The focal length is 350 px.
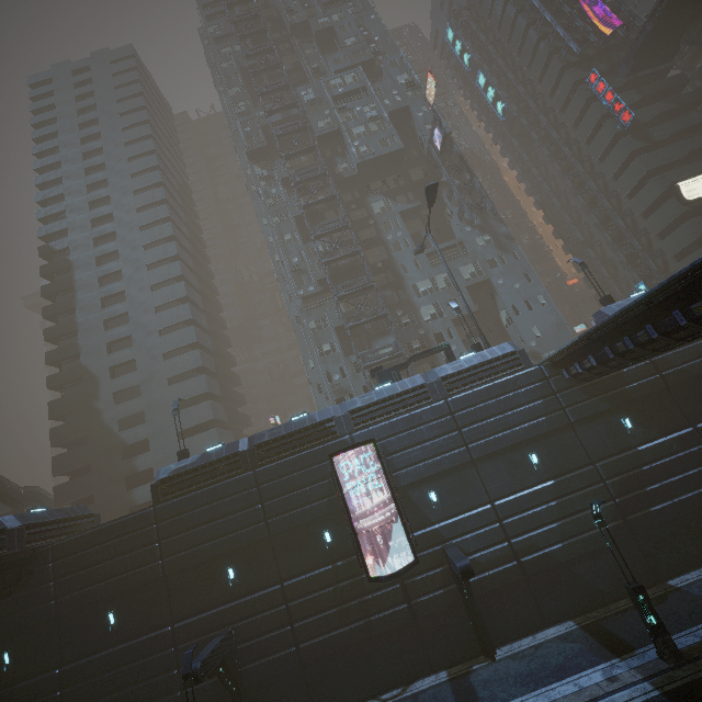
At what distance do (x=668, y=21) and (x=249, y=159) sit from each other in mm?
48539

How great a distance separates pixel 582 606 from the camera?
17.3 m

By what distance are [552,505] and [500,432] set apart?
4.34 meters

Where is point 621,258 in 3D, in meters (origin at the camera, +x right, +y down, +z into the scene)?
(32.74, -11.22, 42.50)

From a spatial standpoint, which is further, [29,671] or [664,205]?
[664,205]

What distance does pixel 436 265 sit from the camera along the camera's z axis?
4062 cm

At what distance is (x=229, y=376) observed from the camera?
45.3 meters

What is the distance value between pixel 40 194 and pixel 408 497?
198 feet

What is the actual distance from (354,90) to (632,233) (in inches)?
1492

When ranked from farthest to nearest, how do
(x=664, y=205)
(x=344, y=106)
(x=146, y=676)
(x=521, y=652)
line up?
(x=344, y=106) → (x=664, y=205) → (x=146, y=676) → (x=521, y=652)

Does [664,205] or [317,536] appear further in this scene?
[664,205]

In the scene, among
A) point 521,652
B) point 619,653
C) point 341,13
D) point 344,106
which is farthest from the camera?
point 341,13

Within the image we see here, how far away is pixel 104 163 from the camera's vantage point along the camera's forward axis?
48.3 metres

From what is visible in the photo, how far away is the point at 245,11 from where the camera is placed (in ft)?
176

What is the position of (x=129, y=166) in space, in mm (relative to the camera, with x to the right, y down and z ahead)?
(-29910, -25012, 47500)

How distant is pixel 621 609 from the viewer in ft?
54.1

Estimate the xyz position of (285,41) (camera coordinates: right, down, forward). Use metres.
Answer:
(-9.89, -46.95, 53.19)

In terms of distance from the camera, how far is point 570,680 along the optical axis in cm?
1348

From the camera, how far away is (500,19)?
5112cm

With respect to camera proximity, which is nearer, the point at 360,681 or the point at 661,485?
the point at 360,681

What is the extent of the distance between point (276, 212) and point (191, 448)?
2895cm

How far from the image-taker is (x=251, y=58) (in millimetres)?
49375

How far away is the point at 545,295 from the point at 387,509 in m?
29.9
